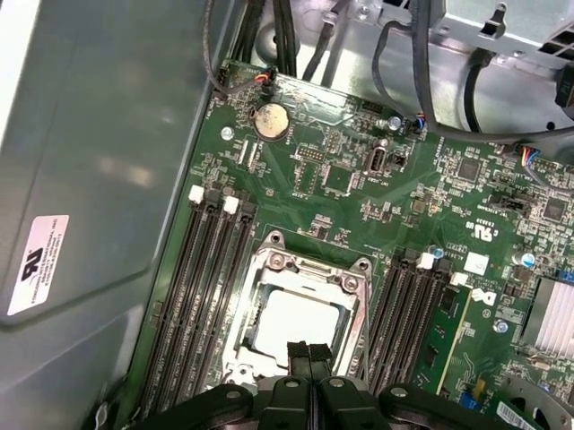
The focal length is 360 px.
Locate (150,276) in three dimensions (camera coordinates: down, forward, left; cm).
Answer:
(3.4, 21.1, 8.1)

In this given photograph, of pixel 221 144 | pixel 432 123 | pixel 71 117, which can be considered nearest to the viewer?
pixel 71 117

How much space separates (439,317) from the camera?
20.4 centimetres

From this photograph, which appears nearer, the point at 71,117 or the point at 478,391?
the point at 71,117

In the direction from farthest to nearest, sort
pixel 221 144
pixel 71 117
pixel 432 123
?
1. pixel 221 144
2. pixel 432 123
3. pixel 71 117

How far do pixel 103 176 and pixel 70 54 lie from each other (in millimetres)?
47

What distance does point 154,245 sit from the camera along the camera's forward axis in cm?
20.6

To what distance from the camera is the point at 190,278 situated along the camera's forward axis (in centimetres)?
21.5

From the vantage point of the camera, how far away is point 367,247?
0.216 metres

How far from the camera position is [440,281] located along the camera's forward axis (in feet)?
0.687

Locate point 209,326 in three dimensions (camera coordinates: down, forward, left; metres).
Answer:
(0.065, 0.214, 0.047)

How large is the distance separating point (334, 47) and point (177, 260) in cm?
16.8

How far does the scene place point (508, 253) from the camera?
0.708ft

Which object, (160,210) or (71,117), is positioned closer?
(71,117)

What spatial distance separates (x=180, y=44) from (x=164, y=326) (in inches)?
6.21

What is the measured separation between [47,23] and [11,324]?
0.084 metres

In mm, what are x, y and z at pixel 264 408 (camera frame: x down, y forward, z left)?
(55, 102, 7)

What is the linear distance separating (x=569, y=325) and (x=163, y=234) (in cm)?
24.6

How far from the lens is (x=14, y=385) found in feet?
0.378

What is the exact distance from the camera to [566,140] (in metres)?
0.226

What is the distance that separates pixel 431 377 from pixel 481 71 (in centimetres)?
19.0

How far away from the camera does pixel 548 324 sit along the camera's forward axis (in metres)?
0.206

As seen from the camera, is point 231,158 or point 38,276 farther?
point 231,158
